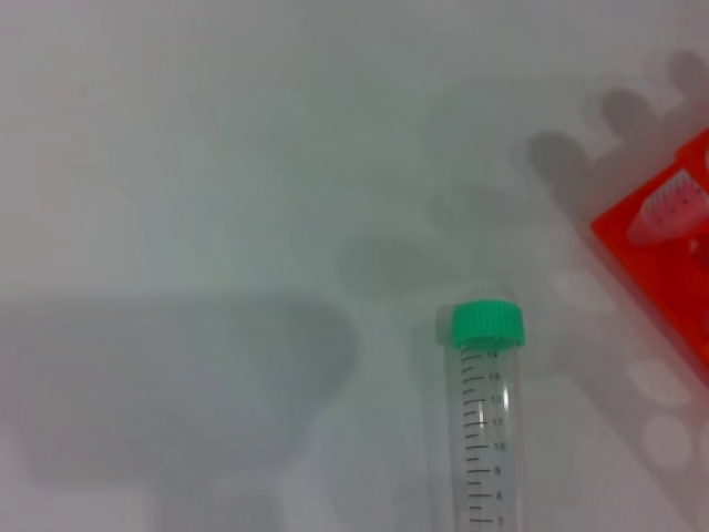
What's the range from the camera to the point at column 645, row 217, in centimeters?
The point at column 645, row 217 sits about 20.9 centimeters away.
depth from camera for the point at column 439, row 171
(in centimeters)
It's 22.6 centimeters away.
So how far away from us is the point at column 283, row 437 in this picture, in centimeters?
I'd say 18.6 centimeters.
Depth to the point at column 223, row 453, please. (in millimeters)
Depth: 182 millimeters.
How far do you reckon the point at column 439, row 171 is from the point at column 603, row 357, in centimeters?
7.9 centimeters or so.
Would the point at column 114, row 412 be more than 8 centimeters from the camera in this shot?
Yes.
